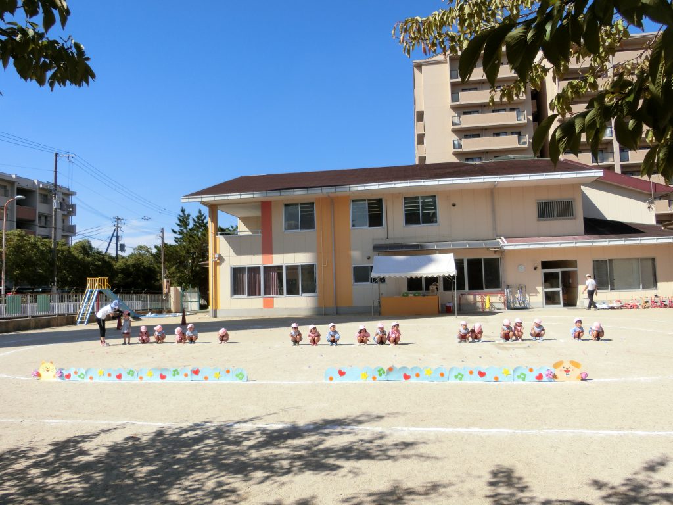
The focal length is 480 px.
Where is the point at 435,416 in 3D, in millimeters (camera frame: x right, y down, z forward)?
(1220, 2022, 5906)

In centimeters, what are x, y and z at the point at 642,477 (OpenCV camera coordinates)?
(249, 184, 390)

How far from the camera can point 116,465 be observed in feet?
15.0

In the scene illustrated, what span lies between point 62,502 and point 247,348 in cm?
906

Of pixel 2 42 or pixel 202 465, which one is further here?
pixel 202 465

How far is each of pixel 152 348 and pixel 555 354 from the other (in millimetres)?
10392

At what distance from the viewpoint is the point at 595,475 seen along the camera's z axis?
157 inches

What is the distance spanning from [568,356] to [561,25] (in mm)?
9517

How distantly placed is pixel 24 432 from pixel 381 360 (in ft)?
21.4

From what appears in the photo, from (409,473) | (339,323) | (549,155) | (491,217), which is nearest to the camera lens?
(549,155)

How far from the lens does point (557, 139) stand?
2.19 metres

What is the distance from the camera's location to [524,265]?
77.4 feet

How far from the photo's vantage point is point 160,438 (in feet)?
17.7

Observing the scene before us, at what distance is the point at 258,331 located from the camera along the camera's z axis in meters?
17.1

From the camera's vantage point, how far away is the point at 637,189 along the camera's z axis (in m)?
27.7

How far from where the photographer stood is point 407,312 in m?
22.6

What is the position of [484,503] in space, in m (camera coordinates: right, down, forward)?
(1.10, 1.86, 3.56)

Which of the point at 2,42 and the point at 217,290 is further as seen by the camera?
the point at 217,290

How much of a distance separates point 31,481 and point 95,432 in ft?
4.84

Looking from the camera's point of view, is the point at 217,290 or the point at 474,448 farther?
the point at 217,290

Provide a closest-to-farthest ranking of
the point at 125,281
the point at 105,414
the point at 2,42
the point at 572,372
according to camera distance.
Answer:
the point at 2,42
the point at 105,414
the point at 572,372
the point at 125,281

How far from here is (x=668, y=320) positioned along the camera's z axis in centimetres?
1631

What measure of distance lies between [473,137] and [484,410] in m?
45.5
